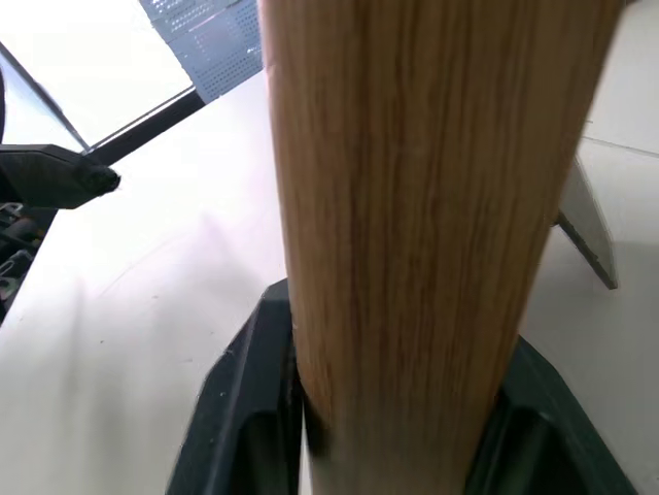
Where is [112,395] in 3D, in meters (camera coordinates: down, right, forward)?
(0.081, -0.116, 0.221)

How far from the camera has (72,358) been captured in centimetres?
27.0

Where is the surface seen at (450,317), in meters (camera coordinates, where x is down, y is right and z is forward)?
(0.009, 0.016, 0.053)

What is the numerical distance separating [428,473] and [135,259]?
33.8 cm

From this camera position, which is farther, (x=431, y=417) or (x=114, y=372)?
(x=114, y=372)

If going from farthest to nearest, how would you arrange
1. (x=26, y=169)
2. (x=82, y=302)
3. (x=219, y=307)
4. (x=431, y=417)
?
(x=82, y=302), (x=219, y=307), (x=26, y=169), (x=431, y=417)

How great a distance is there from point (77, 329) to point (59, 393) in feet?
0.214

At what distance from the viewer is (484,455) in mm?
61

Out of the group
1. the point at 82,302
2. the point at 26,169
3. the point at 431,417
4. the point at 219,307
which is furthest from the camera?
the point at 82,302

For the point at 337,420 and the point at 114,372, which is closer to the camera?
the point at 337,420

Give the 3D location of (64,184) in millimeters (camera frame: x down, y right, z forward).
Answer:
(-27, -111, 172)

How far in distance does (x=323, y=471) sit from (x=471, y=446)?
2.4 centimetres

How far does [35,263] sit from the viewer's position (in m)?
0.471

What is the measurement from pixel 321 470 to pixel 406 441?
0.016m

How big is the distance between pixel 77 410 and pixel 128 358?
3.6 centimetres

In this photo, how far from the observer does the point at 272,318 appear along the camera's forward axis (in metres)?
0.069

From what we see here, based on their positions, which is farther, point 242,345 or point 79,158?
point 79,158

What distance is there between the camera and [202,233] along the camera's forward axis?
32.4 centimetres

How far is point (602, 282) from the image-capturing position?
13.2 centimetres

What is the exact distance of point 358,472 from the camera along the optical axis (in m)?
0.066

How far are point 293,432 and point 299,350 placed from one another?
13 mm

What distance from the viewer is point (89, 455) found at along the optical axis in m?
0.195

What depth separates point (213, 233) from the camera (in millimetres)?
314
